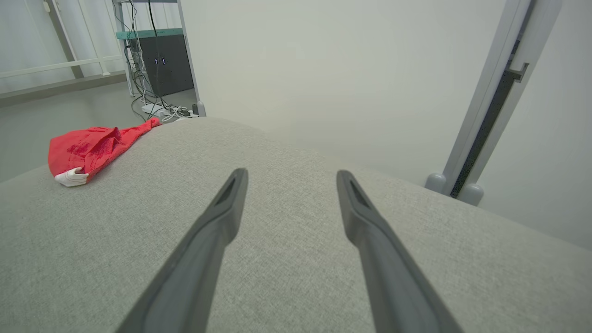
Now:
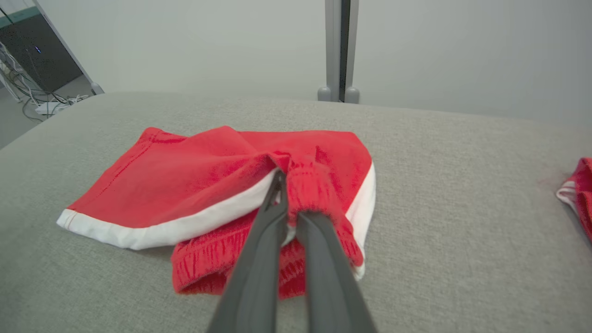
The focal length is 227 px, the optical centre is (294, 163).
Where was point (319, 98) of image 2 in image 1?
[427, 184]
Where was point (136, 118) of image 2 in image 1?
[249, 159]
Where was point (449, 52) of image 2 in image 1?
out of view
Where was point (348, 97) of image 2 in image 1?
[466, 195]
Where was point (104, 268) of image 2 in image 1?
out of view
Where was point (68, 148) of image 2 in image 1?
[174, 171]
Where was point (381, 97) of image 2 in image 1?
[509, 208]
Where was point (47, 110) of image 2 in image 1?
[151, 110]
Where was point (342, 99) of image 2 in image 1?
[455, 193]
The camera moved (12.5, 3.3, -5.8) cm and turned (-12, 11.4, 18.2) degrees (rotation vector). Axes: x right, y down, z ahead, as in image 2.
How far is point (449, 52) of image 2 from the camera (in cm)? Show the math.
In image 1: out of view, so can't triangulate
Depth ≈ 49.2 cm
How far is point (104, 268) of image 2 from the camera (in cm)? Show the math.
In image 1: out of view, so can't triangulate
Depth ≈ 19.0 cm
